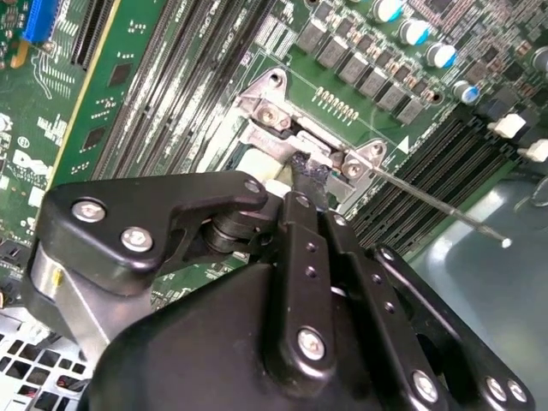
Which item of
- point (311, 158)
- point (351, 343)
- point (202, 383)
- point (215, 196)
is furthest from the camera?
point (311, 158)

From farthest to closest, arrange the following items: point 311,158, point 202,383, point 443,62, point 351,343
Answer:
point 311,158 > point 443,62 > point 351,343 > point 202,383

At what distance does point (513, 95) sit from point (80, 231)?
164mm

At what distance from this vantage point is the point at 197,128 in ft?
0.49

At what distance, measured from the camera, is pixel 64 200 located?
0.226 feet

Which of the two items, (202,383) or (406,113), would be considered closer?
(202,383)

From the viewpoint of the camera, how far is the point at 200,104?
0.475 ft

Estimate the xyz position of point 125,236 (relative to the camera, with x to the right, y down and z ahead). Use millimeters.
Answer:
(-30, 7, 68)

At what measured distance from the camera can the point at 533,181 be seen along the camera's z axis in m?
0.15

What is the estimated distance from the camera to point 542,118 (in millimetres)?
149

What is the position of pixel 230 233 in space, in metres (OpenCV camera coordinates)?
(-0.013, 0.009, 0.108)

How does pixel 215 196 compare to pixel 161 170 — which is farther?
pixel 161 170

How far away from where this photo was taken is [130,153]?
155 mm

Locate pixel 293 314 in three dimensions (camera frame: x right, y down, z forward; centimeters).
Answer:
(0.4, 2.2, 6.7)

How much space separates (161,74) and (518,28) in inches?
5.56

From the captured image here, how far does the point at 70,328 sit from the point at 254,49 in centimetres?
11.4

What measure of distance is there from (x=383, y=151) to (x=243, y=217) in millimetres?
82

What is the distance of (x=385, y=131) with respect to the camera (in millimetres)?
152

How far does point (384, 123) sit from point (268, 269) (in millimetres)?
96

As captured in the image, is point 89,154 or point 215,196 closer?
point 215,196

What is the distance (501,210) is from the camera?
0.538 ft

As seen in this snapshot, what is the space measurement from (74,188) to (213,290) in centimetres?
3.7

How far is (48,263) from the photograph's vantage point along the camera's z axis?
7.0cm
